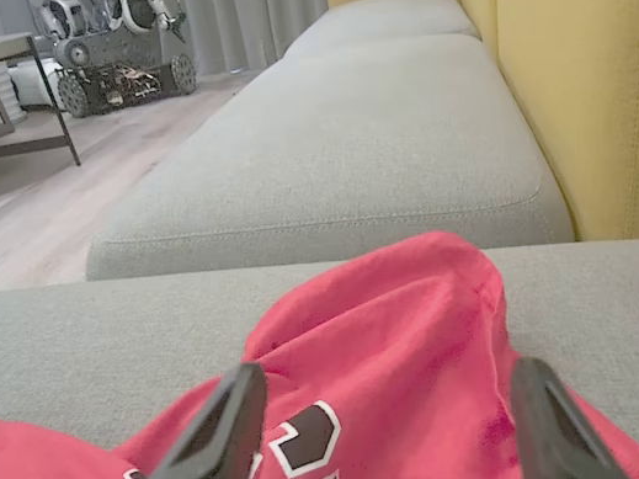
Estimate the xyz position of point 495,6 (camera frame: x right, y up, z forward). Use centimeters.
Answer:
(42.5, 55.3, 150.6)

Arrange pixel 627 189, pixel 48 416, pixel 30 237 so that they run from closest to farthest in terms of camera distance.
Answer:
1. pixel 48 416
2. pixel 627 189
3. pixel 30 237

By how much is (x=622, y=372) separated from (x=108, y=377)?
0.938ft

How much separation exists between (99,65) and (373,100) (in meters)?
2.760

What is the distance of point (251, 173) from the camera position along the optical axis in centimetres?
75.5

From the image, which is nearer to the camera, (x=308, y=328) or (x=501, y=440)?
(x=501, y=440)

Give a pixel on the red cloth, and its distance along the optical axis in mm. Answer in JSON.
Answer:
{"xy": [390, 418], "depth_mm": 246}

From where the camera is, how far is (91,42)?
3.360 m

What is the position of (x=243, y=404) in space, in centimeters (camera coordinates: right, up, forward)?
(-1.2, -2.6, 9.3)

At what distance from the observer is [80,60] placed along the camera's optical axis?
3318 mm

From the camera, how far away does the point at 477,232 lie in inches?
24.56

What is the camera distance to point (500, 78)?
1113mm

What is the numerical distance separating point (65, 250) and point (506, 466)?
1604 mm

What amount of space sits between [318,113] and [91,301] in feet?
1.708

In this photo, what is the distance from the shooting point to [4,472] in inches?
9.97

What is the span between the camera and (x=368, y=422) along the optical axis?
0.237 metres

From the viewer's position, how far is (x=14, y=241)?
1.793 metres

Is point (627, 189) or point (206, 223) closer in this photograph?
point (627, 189)
